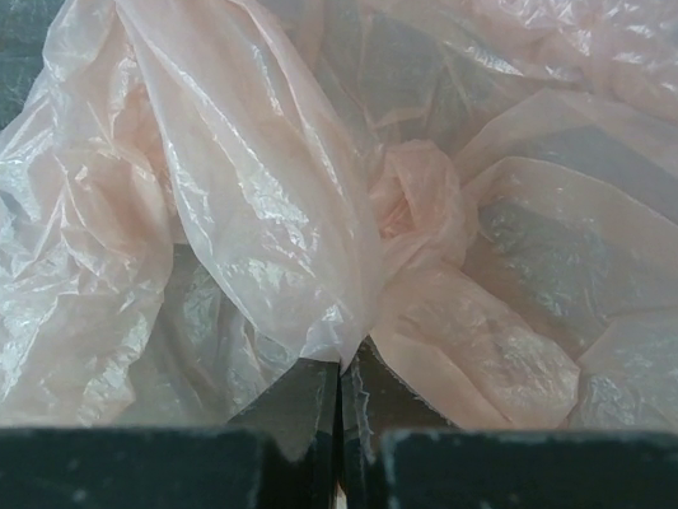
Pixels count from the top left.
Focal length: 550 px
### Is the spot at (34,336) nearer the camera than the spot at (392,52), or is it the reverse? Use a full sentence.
For the spot at (34,336) versus the spot at (392,52), closer to the camera is the spot at (34,336).

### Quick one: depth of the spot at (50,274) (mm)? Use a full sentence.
The estimated depth of the spot at (50,274) from the camera is 162 millimeters.

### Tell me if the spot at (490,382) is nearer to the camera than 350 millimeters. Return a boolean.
true

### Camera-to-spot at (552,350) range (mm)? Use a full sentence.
The distance from the camera to the spot at (552,350) comes out to 190 millimeters.

